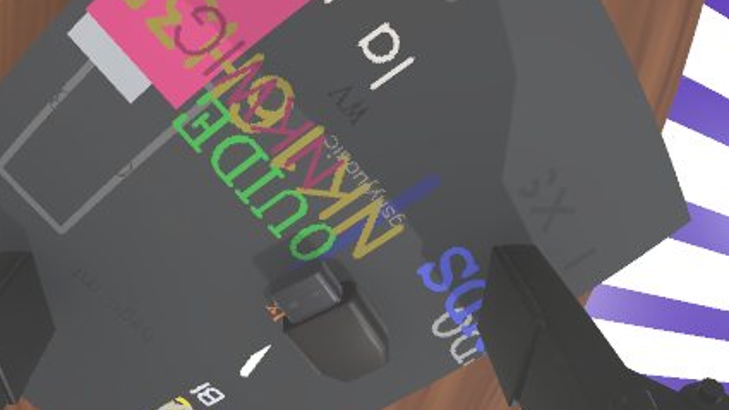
distance between the book located at (285,156) and the plug located at (330,323): 36 mm
far object the plug located at (330,323) vs the point at (717,199): the point at (717,199)
the point at (621,299) → the point at (62,381) length: 164 mm
